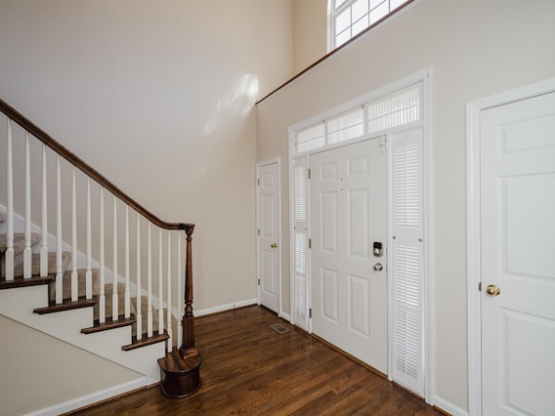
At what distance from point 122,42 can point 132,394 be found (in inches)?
147

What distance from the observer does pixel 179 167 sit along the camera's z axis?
3.47 metres

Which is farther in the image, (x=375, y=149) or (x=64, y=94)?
(x=64, y=94)

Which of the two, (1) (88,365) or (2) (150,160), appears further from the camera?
(2) (150,160)

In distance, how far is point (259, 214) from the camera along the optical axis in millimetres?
4013

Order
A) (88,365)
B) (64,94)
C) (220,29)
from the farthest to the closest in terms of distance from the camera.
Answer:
(220,29)
(64,94)
(88,365)

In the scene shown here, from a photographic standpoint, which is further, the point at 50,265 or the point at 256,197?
the point at 256,197

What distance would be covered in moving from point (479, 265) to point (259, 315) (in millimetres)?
2681

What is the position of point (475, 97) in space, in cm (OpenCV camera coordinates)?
(131, -74, 176)

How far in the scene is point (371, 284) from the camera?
2.42 meters

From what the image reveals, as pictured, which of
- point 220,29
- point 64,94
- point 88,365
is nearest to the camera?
point 88,365

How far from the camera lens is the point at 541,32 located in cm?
150

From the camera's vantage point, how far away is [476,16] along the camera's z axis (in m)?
1.74

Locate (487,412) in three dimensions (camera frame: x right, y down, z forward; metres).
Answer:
(1.36, 1.33, 1.73)

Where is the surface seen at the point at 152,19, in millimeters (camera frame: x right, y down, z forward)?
(-1588, -2400, 3253)

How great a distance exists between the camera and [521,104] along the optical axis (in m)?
1.58

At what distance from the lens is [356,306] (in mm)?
2564

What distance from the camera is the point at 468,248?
180cm

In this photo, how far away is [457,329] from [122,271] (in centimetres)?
338

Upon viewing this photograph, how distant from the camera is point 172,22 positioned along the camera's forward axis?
3.38 metres

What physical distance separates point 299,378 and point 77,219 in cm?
287

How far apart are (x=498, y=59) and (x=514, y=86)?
213mm

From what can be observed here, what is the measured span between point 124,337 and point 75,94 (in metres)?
2.67
